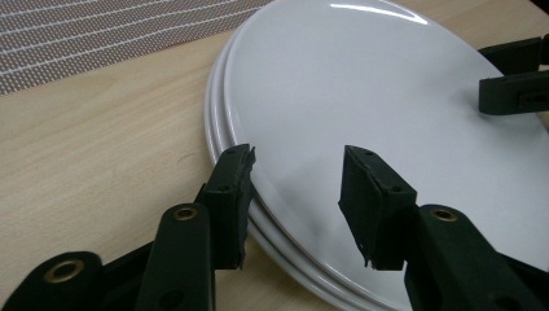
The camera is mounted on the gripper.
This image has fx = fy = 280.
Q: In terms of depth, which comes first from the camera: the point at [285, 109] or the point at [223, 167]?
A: point at [223, 167]
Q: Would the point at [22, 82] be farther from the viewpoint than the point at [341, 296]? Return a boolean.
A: true
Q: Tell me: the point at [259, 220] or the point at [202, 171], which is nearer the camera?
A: point at [259, 220]
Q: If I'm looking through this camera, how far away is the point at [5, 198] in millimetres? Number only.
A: 111
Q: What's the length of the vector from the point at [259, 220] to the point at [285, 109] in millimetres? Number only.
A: 68
